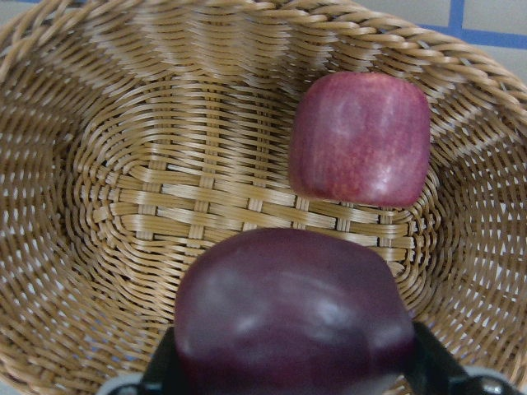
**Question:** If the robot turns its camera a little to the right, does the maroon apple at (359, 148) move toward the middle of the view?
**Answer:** yes

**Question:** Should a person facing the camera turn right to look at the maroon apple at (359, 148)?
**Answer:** no

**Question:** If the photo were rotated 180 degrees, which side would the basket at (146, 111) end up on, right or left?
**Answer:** right

